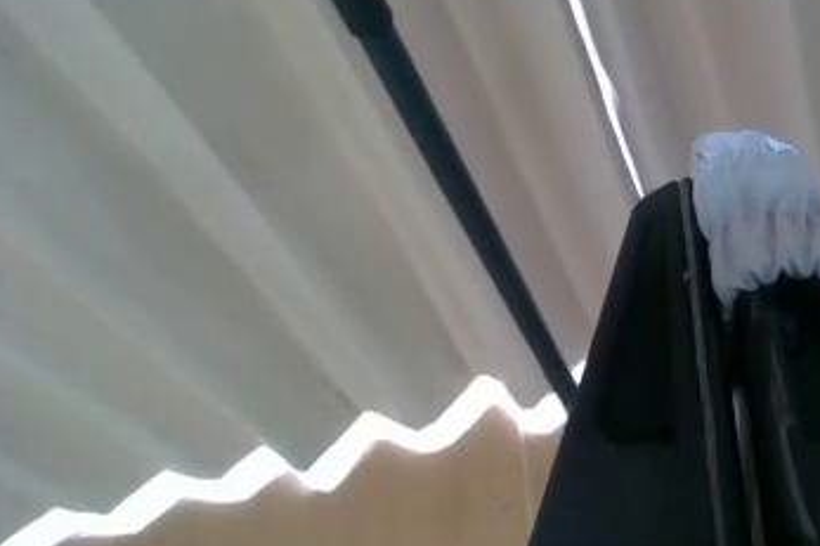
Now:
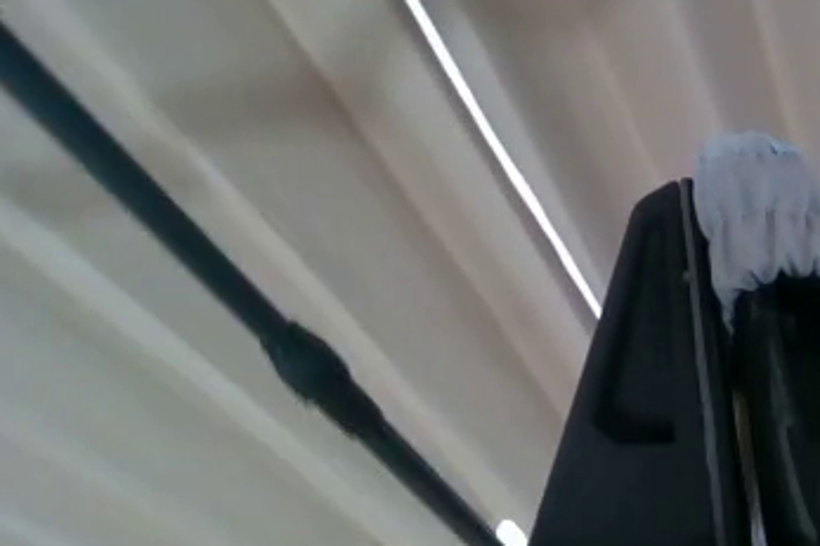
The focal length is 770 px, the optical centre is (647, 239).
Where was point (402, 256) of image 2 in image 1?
[397, 7]
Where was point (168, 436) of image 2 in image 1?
[122, 224]
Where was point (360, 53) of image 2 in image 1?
out of view
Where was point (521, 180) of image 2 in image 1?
out of view
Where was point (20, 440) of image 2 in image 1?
out of view
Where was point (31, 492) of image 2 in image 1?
out of view
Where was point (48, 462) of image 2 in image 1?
out of view
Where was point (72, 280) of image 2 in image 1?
out of view
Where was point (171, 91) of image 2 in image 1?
out of view
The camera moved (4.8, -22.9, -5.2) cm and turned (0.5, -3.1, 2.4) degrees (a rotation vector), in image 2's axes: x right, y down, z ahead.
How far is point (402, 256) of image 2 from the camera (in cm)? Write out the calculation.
Match in image 1: (397, 7)
Lens distortion: small
Without the rotation = (397, 7) rotated by (-0.5, 3.1, -2.4) degrees = (434, 28)
Shift in y = 28 − 256 = -228 px
Pixels from centre = 28 − 239 = -211 px
Depth = (focal length × move down − pixels from centre × move ahead) ÷ shift = (770 × (-22.9) − (-211) × (-5.2)) ÷ (-228) = (-17633 − 1097.2) ÷ (-228) = -18730.2 ÷ (-228) = 82.2 cm
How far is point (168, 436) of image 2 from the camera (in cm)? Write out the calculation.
Match in image 1: (122, 224)
Lens distortion: small
Without the rotation = (122, 224) rotated by (-0.5, 3.1, -2.4) degrees = (181, 252)
Shift in y = 252 − 436 = -184 px
Pixels from centre = 252 − 239 = 13 px
Depth = (focal length × move down − pixels from centre × move ahead) ÷ shift = (770 × (-22.9) − 13 × (-5.2)) ÷ (-184) = (-17633 − (-67.6)) ÷ (-184) = -17565.4 ÷ (-184) = 95.5 cm
